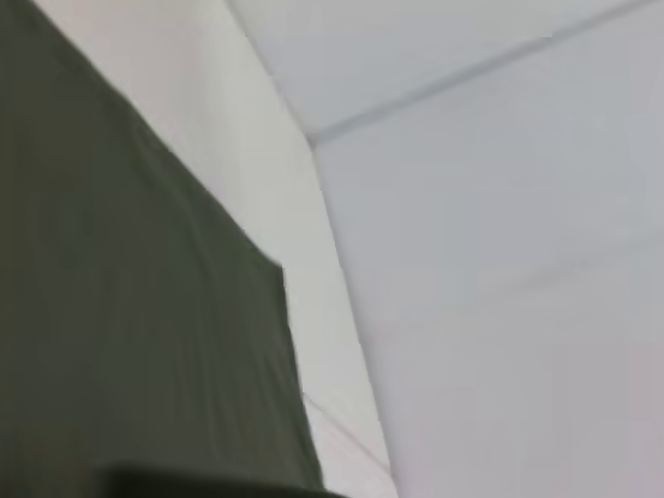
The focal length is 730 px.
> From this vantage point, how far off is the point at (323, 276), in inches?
approximately 38.7in
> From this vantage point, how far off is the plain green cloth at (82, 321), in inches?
approximately 14.6in
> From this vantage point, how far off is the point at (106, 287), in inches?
approximately 16.0in
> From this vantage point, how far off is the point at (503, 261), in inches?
approximately 40.9in
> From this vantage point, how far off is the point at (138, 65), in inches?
approximately 23.3in
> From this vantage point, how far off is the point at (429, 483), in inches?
approximately 36.9in
